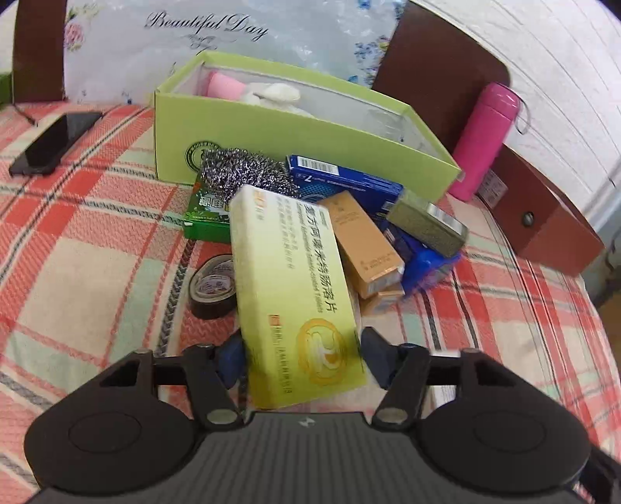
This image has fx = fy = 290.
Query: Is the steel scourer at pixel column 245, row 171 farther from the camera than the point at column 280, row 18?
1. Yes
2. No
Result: 2. No
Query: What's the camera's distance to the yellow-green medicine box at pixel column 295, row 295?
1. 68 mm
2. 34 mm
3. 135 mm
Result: 3. 135 mm
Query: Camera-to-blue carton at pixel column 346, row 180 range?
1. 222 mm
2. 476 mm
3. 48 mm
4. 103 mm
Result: 1. 222 mm
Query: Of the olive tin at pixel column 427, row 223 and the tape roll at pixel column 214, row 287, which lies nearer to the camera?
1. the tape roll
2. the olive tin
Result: 1. the tape roll
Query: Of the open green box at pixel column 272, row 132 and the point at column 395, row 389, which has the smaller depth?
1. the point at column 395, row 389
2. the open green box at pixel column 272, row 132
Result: 1. the point at column 395, row 389
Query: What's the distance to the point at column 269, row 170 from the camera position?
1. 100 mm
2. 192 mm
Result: 2. 192 mm
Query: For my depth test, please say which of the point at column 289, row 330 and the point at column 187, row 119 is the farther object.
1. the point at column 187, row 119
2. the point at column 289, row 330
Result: 1. the point at column 187, row 119
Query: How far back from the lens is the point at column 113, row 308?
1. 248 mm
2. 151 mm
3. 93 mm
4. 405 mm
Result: 2. 151 mm
